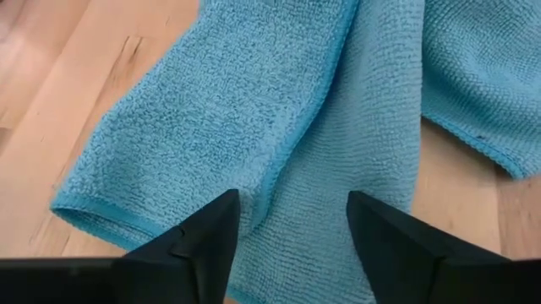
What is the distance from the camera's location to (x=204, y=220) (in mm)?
76

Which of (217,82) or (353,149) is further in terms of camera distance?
(217,82)

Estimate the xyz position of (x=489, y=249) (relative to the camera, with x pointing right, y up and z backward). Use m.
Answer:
(0.094, -0.041, -0.117)

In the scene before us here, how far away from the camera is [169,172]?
0.128 meters

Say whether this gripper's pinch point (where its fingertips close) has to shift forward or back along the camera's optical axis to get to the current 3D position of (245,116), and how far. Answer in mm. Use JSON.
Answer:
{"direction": "forward", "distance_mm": 24}

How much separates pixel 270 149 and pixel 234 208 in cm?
4.3

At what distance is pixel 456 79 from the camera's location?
4.76 inches

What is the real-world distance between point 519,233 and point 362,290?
0.075 m

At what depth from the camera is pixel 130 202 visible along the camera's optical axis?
122 millimetres

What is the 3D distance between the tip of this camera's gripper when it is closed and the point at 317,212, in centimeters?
1.7

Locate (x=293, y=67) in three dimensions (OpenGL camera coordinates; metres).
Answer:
(0.011, 0.043, -0.135)

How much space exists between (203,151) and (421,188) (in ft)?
0.345

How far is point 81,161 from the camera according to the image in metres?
0.117

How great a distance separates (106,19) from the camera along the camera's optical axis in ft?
0.641

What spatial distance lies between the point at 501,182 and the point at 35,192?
242mm

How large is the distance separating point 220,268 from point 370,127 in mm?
77

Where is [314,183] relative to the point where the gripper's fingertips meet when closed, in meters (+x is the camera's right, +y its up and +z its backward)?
(0.009, 0.006, -0.017)

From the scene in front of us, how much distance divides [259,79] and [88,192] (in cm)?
9.2

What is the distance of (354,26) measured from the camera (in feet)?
0.408

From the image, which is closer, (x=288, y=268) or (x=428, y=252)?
(x=428, y=252)

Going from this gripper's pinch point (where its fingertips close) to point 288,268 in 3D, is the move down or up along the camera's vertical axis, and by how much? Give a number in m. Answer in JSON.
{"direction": "down", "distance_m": 0.030}

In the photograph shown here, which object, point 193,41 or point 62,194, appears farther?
point 193,41

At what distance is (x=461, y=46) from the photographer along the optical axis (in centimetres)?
12.1

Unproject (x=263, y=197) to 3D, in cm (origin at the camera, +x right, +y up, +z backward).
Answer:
(-0.4, -1.9, -12.1)

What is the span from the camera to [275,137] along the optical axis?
12.9 cm

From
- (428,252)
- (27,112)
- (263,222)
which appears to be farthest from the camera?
(27,112)

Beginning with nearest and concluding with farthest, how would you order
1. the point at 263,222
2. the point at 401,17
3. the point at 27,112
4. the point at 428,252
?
the point at 428,252, the point at 401,17, the point at 263,222, the point at 27,112
